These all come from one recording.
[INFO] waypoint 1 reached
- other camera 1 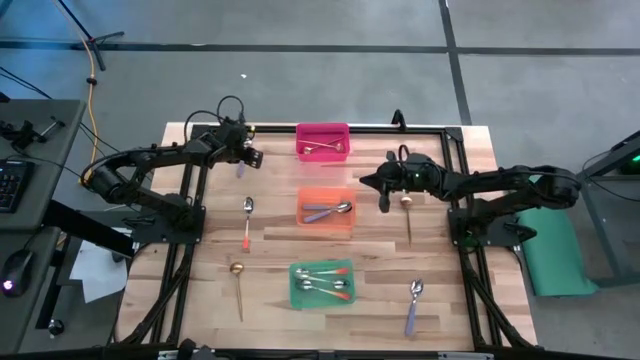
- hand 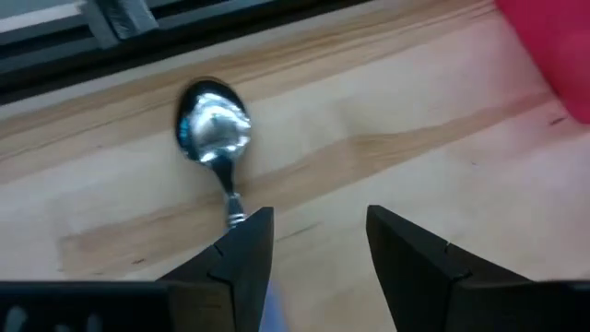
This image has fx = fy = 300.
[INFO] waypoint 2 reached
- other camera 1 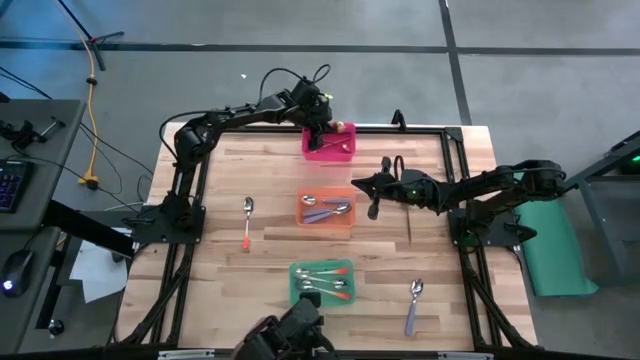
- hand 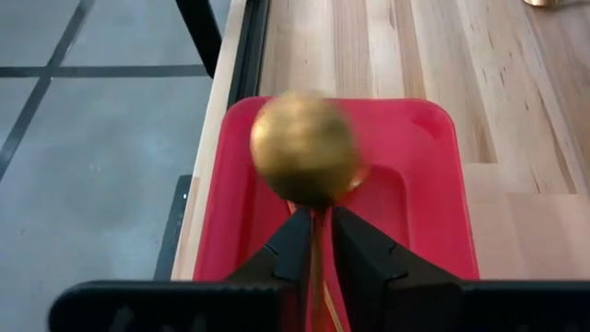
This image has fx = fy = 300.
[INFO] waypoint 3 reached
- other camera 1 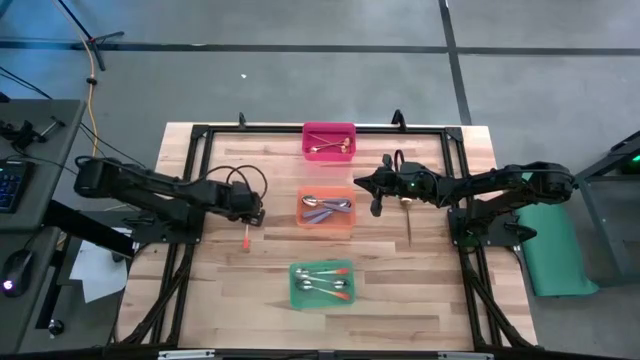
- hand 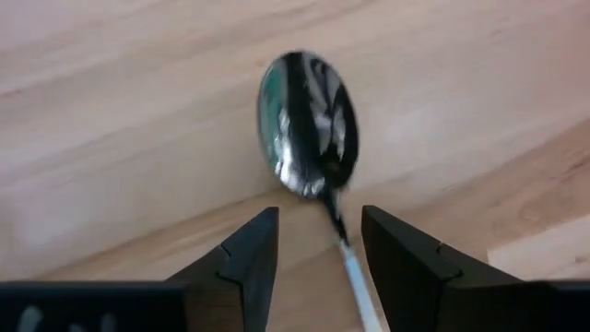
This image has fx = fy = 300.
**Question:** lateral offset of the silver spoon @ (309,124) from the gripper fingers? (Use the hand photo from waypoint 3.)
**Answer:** Around 6 mm to the left.

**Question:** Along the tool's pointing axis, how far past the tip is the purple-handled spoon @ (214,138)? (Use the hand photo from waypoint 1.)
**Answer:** About 38 mm along the axis.

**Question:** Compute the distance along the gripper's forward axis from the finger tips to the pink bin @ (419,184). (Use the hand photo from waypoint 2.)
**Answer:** Roughly 77 mm.

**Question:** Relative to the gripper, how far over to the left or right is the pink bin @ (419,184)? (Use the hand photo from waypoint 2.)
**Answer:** My estimate is 67 mm to the right.

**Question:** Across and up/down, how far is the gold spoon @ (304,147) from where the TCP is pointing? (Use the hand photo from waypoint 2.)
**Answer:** You'd go 8 mm to the left and 29 mm up.

